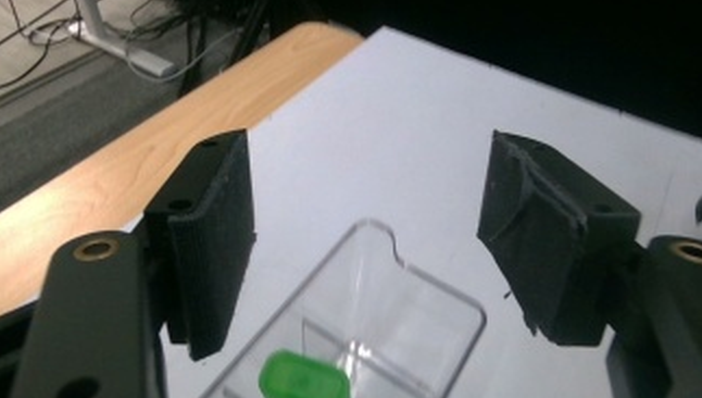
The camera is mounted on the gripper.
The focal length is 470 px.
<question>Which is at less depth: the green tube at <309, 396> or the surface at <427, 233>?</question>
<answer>the green tube at <309, 396></answer>
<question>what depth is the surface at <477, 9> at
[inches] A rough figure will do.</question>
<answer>approximately 44 inches</answer>
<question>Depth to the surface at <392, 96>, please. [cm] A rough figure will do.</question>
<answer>approximately 44 centimetres</answer>
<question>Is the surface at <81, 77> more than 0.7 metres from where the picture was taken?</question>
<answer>yes</answer>
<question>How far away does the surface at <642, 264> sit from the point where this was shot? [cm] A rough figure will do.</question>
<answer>approximately 8 centimetres</answer>
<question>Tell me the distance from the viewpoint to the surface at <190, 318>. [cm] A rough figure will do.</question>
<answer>approximately 8 centimetres</answer>
